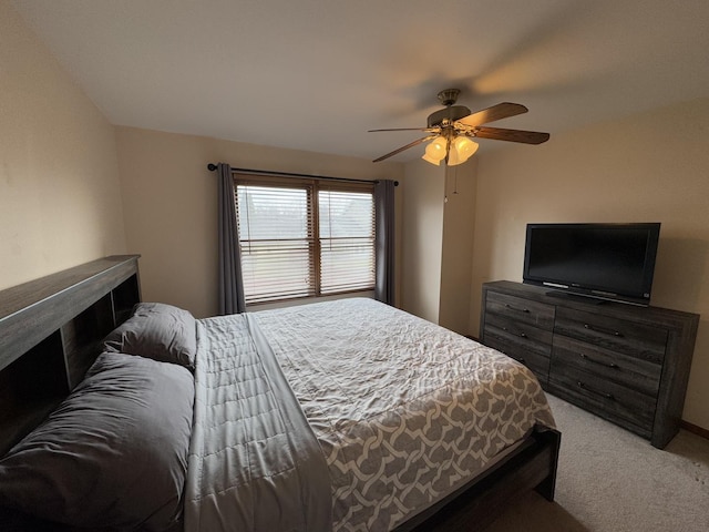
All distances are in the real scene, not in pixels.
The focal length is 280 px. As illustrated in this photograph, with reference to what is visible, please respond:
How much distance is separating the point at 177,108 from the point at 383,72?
1614 millimetres

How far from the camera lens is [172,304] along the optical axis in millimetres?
2846

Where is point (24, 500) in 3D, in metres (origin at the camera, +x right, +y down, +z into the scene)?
(-0.76, 0.54, 0.65)

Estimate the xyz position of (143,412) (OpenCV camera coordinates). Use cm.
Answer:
(-70, 48, 93)

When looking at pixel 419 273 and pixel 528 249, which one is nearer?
pixel 528 249

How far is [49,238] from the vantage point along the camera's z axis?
1.39 metres

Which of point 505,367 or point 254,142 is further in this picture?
point 254,142

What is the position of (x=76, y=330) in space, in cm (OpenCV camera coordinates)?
(-141, 33, 143)

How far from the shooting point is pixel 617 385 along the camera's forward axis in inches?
81.3

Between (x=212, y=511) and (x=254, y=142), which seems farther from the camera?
(x=254, y=142)

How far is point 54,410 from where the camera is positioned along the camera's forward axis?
36.8 inches

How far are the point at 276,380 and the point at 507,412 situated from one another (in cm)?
118

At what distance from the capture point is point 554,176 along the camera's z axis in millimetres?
2783

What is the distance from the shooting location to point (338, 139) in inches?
113

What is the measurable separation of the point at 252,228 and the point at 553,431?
3047mm

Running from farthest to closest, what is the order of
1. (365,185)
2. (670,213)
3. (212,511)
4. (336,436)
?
(365,185) → (670,213) → (336,436) → (212,511)

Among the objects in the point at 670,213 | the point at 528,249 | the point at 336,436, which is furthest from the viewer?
the point at 528,249

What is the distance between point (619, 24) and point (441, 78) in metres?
0.80

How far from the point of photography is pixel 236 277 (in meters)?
2.98

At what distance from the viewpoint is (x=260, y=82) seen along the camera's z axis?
5.85ft

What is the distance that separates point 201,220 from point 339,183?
1.62 metres

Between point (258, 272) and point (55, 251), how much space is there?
1.86 metres

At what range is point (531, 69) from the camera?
161 cm
